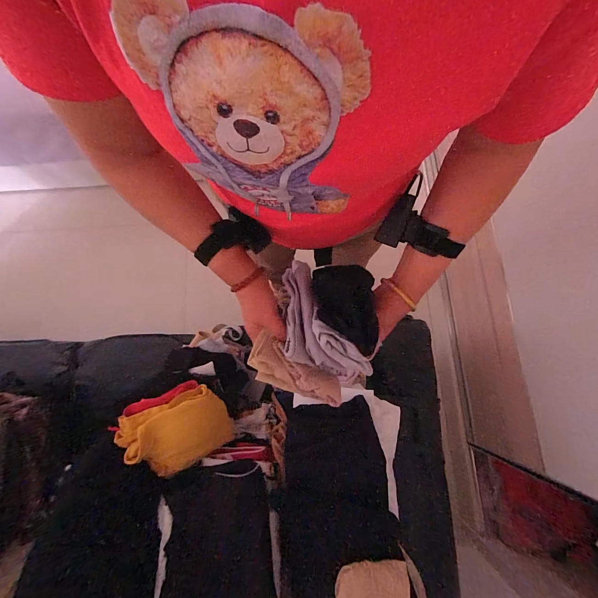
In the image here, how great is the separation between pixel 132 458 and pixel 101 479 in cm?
17.5

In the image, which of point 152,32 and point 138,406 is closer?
point 152,32

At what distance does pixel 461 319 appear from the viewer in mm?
1029

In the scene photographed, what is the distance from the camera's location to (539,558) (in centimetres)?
82.5

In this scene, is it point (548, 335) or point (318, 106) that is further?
point (548, 335)

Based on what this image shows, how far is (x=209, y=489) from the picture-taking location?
549 mm

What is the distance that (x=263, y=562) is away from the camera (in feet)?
1.623

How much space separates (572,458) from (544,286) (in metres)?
0.388

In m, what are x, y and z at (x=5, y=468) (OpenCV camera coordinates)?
(-0.636, 0.367, 0.638)

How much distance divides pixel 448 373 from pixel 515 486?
38.4 cm

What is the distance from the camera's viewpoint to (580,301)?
2.099ft

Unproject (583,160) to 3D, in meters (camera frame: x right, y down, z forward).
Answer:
(0.599, -0.292, 0.619)

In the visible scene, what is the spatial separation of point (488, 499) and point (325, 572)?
784mm

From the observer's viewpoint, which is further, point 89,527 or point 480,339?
point 480,339

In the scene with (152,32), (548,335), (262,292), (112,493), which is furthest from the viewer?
(548,335)

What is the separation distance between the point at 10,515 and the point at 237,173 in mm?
904

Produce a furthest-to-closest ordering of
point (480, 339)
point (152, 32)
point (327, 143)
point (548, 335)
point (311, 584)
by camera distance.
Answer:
point (480, 339) > point (548, 335) > point (311, 584) > point (327, 143) > point (152, 32)

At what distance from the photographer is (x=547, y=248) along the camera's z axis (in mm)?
697

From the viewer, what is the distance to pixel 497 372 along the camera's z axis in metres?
0.877

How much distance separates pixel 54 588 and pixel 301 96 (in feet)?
2.493

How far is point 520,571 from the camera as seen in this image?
839 mm

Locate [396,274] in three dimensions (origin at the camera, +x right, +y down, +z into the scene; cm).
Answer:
(14.2, -3.6, 42.6)

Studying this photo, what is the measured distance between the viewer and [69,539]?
517 millimetres
